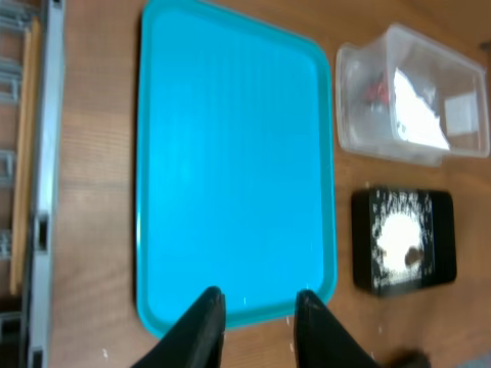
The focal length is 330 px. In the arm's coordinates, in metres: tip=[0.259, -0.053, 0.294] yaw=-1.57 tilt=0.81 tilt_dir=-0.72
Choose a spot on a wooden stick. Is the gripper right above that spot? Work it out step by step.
Wooden stick: at (33, 34)
Where the gripper would land: (94, 244)
Offset right in the picture ≈ -0.068 m
Offset up in the picture ≈ 0.193 m
Picture right, in the arm's axes = (cos(yaw), sin(yaw)) = (cos(-1.57), sin(-1.57)) = (0.001, -1.000)
Picture up, in the arm's axes = (-sin(yaw), cos(yaw)) = (1.000, 0.001)
Move = offset right × picture right + offset up × picture up = -0.068 × (0.001, -1.000) + 0.193 × (1.000, 0.001) = (0.193, 0.068) m
Goal = tip + move = (0.259, -0.053) + (0.193, 0.068) = (0.452, 0.015) m
Distance to move = √(0.193² + 0.068²) = 0.205 m
Lined up (within 0.02 m)? 0.205 ≥ 0.02, so no
